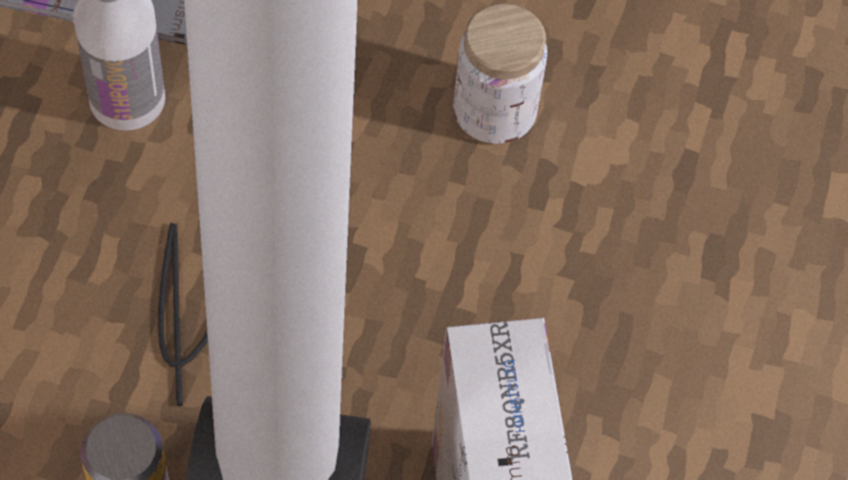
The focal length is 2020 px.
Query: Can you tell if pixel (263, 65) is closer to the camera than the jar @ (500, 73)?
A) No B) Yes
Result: B
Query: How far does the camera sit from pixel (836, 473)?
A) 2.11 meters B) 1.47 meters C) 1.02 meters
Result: B
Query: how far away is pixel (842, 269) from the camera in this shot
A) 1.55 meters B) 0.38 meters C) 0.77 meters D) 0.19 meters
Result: A
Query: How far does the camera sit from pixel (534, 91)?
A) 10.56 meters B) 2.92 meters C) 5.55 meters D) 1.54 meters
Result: D
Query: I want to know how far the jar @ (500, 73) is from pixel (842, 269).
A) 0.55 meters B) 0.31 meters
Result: B
